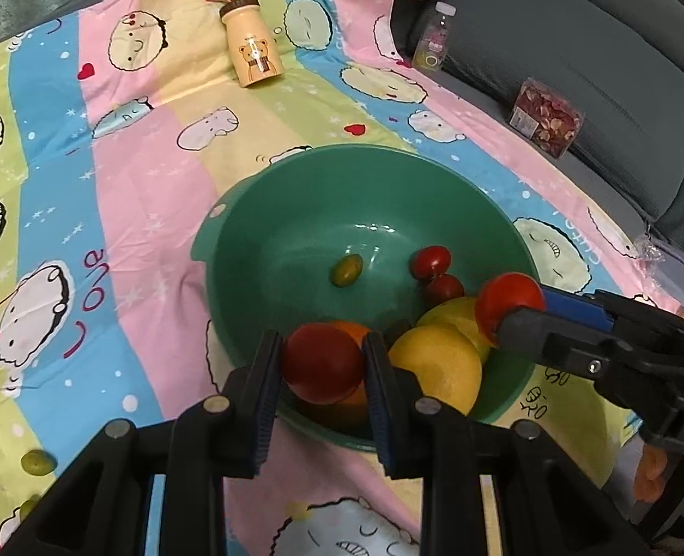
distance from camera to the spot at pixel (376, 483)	17.9 cm.
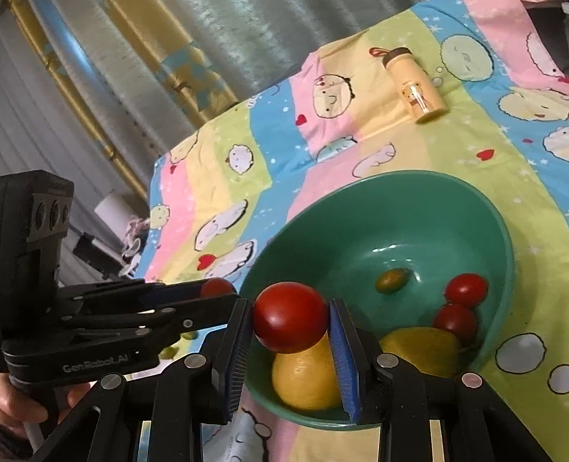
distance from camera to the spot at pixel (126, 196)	138.5 cm.
